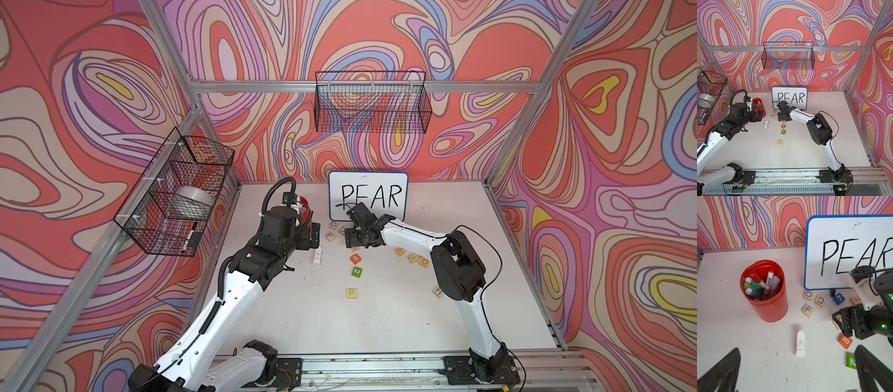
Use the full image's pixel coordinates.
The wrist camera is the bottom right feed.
<question>By how much, and which way, is the white stapler seen at (800,343) off to the side of the gripper?</question>
<answer>right: 20 millimetres</answer>
<question>What forward distance along the approach axis separates the fingertips from the white stapler seen at (800,343)?
(a) 263 millimetres
(b) 143 millimetres
(c) 78 millimetres</question>
<answer>(b)</answer>
